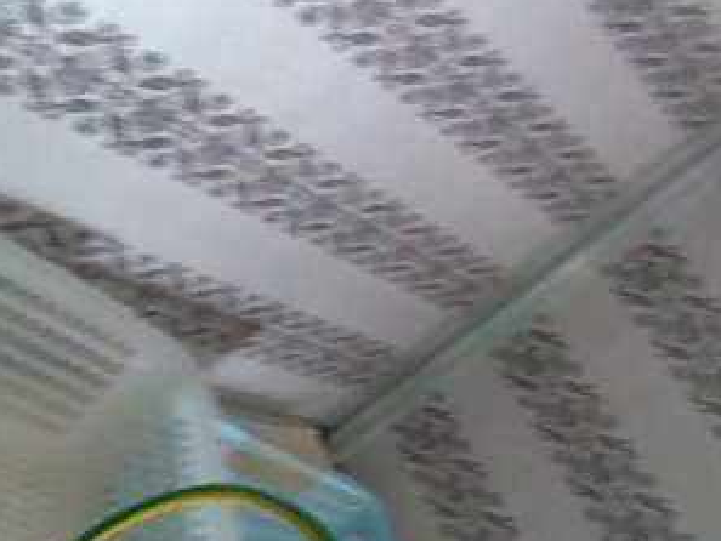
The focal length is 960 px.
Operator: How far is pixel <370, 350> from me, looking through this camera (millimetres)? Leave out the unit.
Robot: 920
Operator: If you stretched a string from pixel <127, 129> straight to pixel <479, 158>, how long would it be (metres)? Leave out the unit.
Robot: 0.294
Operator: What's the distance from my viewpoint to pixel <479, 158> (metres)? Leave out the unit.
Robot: 0.751
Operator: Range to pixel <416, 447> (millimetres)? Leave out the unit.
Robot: 959
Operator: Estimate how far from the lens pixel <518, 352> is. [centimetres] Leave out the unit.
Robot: 92.4
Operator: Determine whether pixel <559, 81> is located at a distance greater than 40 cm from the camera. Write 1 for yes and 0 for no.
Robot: 1
